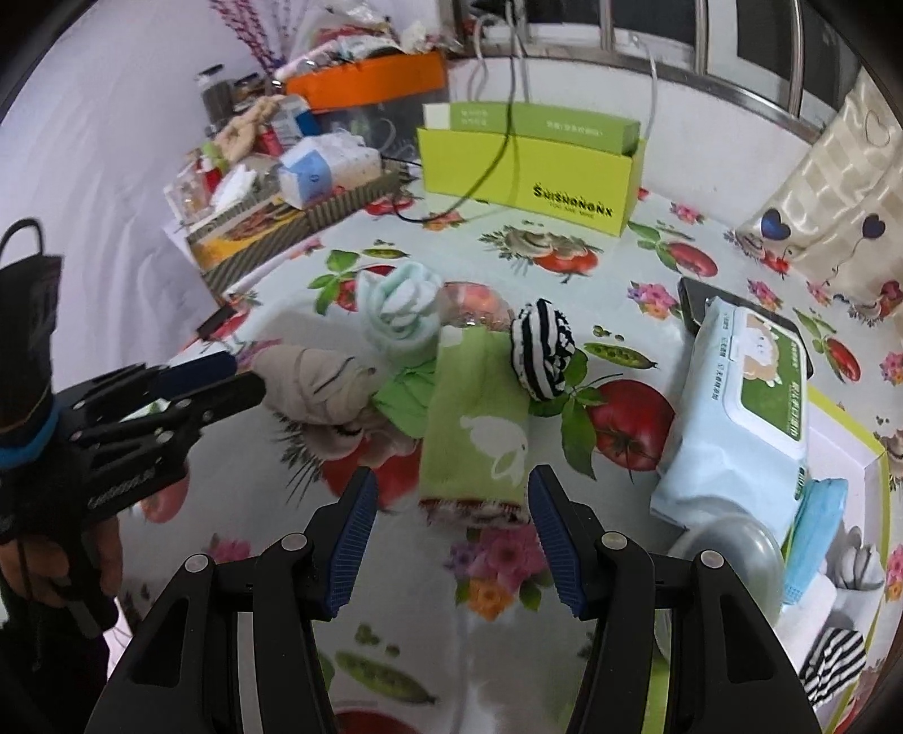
Which is closer to where the photo was taken from, the yellow-green box at [587, 187] or the pale mint-white roll at [396, 304]?
the pale mint-white roll

What's the camera's distance to the black-and-white striped roll at [543, 348]?
168 millimeters

How far apart, point to point, are the pale mint-white roll at [396, 304] and the phone at [694, 294]?
258 millimeters

In terms of depth, which comes first from the camera: the phone at [694, 294] or the green towel at [474, 442]?
the green towel

how far is it the green towel at [474, 442] to the black-and-white striped roll at [543, 348]
58 millimeters

The green towel at [474, 442] width?
53 millimeters

